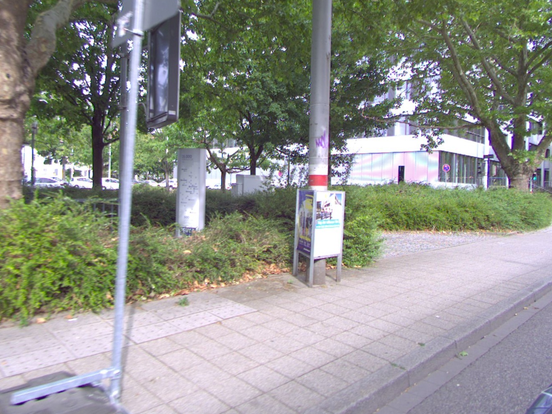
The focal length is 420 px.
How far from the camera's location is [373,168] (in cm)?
4913

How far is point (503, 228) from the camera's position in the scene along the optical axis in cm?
1548

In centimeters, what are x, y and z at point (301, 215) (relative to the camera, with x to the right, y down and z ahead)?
(36, 11, 623)

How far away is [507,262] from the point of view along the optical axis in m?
8.96

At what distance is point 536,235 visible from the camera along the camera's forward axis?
14.9m

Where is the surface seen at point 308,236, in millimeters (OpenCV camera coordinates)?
(435, 398, 5939)

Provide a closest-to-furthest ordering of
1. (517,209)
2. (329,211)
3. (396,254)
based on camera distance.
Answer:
(329,211)
(396,254)
(517,209)

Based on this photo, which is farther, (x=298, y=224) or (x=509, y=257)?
(x=509, y=257)

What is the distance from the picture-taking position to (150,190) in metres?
12.9

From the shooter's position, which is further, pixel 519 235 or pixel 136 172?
pixel 519 235

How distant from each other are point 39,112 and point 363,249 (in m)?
13.3

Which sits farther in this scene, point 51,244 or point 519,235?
point 519,235

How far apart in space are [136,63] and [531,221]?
715 inches

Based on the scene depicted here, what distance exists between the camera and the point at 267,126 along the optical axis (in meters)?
19.6

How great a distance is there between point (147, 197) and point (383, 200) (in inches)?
318

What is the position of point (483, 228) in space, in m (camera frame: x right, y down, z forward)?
(6.90, 0.67, 15.14)

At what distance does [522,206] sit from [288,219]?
523 inches

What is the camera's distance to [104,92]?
14.4 metres

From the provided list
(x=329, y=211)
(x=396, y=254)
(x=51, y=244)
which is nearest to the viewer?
(x=51, y=244)

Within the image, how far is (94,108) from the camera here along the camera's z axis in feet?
49.5

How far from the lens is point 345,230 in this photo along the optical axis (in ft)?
23.5

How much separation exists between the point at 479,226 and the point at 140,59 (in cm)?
1514

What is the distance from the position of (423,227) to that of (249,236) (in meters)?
9.73
